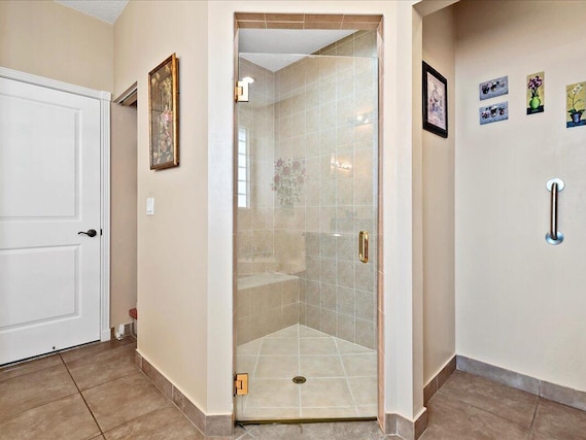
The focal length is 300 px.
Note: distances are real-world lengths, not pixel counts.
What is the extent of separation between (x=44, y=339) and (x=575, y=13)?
4188mm

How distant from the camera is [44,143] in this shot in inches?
93.6

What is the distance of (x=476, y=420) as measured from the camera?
5.37 feet

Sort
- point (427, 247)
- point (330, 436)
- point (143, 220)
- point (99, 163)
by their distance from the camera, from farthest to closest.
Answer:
point (99, 163)
point (143, 220)
point (427, 247)
point (330, 436)

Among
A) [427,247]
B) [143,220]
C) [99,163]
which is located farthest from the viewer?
[99,163]

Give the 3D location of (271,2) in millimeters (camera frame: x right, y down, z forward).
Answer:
(-107, -1078, 1510)

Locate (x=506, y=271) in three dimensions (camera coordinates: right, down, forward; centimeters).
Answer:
(141, 34, 200)

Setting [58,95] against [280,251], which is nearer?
[280,251]

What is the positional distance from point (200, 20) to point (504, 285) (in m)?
2.44

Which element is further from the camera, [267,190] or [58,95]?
[58,95]

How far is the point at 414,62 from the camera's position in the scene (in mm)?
1503

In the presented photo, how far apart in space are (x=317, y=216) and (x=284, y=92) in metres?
0.85

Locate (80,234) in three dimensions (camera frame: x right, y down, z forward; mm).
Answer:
(-1772, 120, 2550)

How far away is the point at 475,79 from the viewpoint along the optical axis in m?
2.10

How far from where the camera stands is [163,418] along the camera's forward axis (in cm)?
167

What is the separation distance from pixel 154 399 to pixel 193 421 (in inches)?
14.3

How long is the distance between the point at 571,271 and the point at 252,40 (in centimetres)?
242

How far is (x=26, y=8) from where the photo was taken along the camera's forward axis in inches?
90.8

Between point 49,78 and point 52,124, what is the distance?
1.16 ft

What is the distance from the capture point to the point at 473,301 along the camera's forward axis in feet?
7.03

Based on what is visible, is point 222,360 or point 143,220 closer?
point 222,360

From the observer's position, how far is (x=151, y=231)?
2062 mm

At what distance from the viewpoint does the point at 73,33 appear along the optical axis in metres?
2.51
